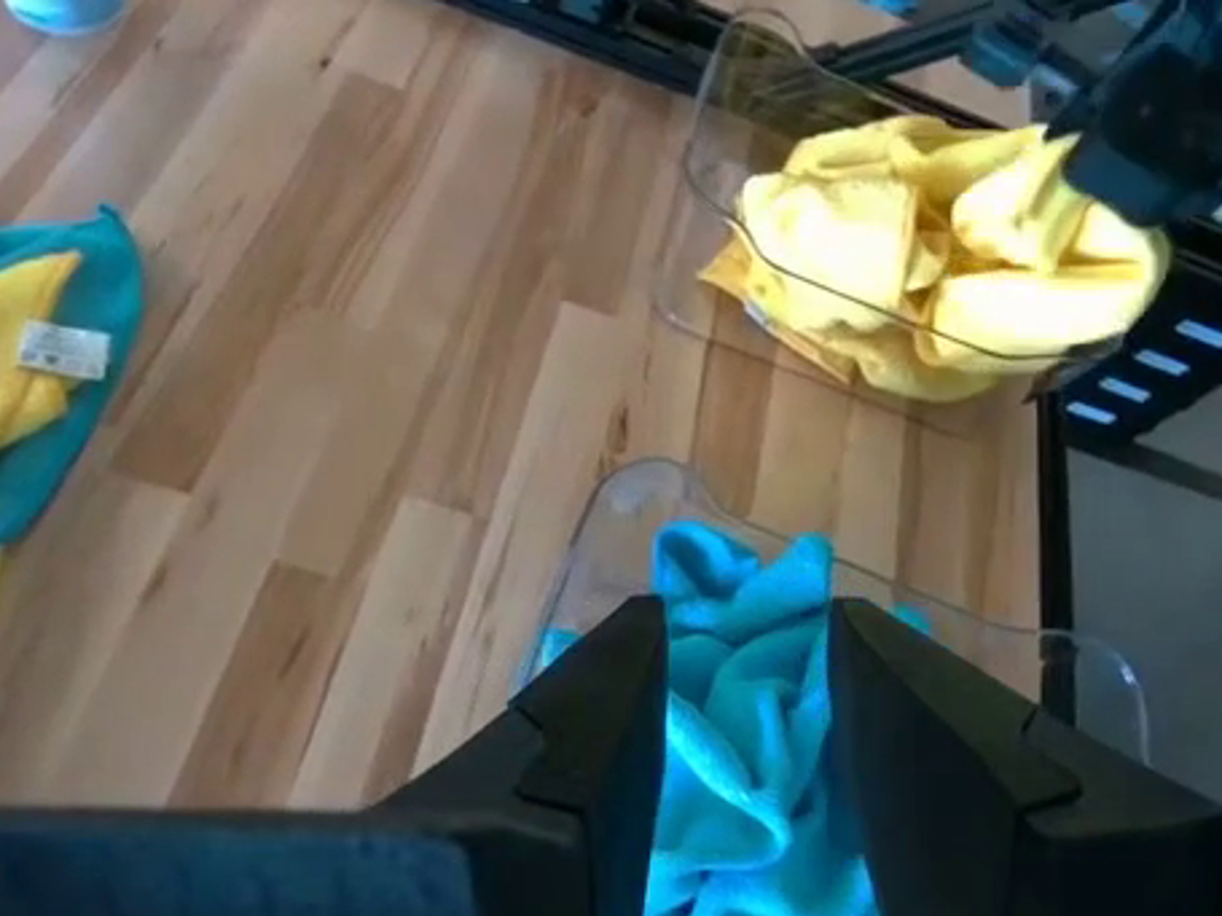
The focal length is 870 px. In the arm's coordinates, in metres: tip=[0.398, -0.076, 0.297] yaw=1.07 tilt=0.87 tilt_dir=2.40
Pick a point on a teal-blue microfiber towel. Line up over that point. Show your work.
Teal-blue microfiber towel: pixel (758, 874)
Spot straight below the gripper: (510, 862)
Gap right in the picture ≈ 0.076 m
Gap up in the picture ≈ -0.010 m
Picture right, in the arm's axes = (cos(yaw), sin(yaw)) = (cos(1.07), sin(1.07)) = (0.480, 0.877)
Picture up, in the arm's axes = (-sin(yaw), cos(yaw)) = (-0.877, 0.480)
Move = gap right * picture right + gap up * picture up = 0.076 * (0.480, 0.877) + (-0.010) * (-0.877, 0.480) = (0.045, 0.062) m
New position = tip + move = (0.398, -0.076) + (0.045, 0.062) = (0.443, -0.014) m
Length of the move = sqrt(0.045^2 + 0.062^2) = 0.077 m
Lined up already (within 0.02 m)? 0.077 >= 0.02, so no
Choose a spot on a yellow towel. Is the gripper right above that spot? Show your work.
Yellow towel: pixel (930, 267)
Spot straight below the gripper: (510, 862)
Gap right in the picture ≈ 0.191 m
Gap up in the picture ≈ 0.299 m
Picture right, in the arm's axes = (cos(yaw), sin(yaw)) = (cos(1.07), sin(1.07)) = (0.480, 0.877)
Picture up, in the arm's axes = (-sin(yaw), cos(yaw)) = (-0.877, 0.480)
Move = gap right * picture right + gap up * picture up = 0.191 * (0.480, 0.877) + 0.299 * (-0.877, 0.480) = (-0.171, 0.311) m
New position = tip + move = (0.398, -0.076) + (-0.171, 0.311) = (0.227, 0.235) m
Length of the move = sqrt((-0.171)^2 + 0.311^2) = 0.355 m
Lined up (within 0.02 m)? 0.355 >= 0.02, so no
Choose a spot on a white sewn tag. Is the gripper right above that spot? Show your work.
White sewn tag: pixel (60, 350)
Spot straight below the gripper: (510, 862)
Gap right in the picture ≈ -0.215 m
Gap up in the picture ≈ 0.193 m
Picture right, in the arm's axes = (cos(yaw), sin(yaw)) = (cos(1.07), sin(1.07)) = (0.480, 0.877)
Picture up, in the arm's axes = (-sin(yaw), cos(yaw)) = (-0.877, 0.480)
Move = gap right * picture right + gap up * picture up = -0.215 * (0.480, 0.877) + 0.193 * (-0.877, 0.480) = (-0.272, -0.096) m
New position = tip + move = (0.398, -0.076) + (-0.272, -0.096) = (0.126, -0.172) m
Length of the move = sqrt((-0.272)^2 + (-0.096)^2) = 0.288 m
Lined up (within 0.02 m)? 0.288 >= 0.02, so no
